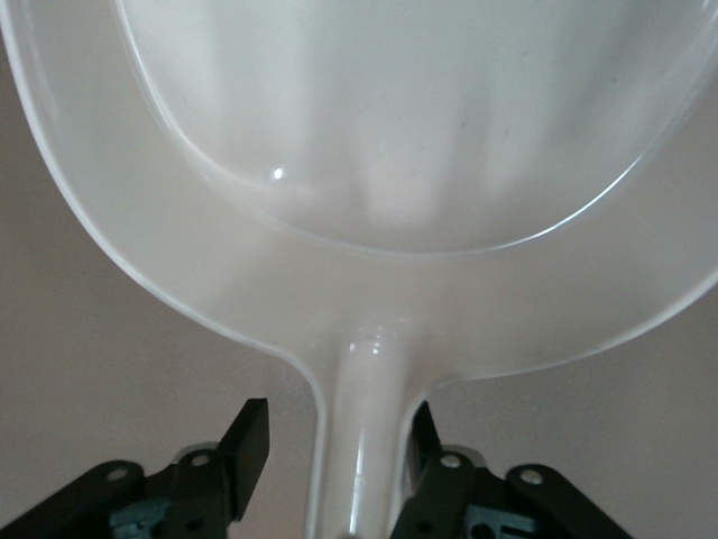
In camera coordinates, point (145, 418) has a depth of 0.234 m.
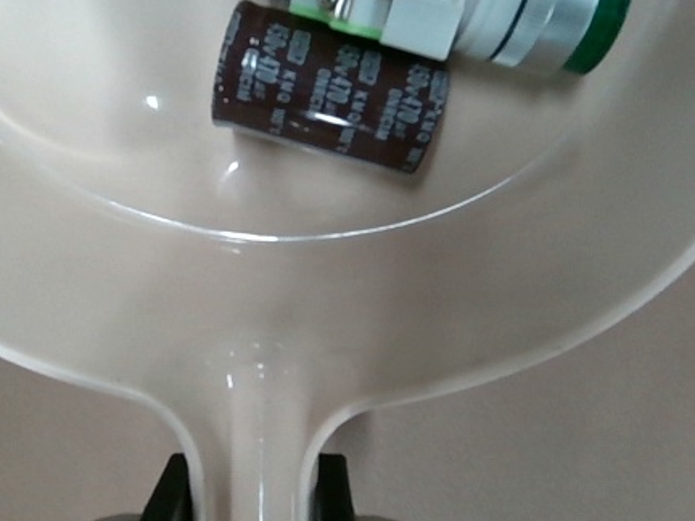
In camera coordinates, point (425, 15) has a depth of 0.158 m.
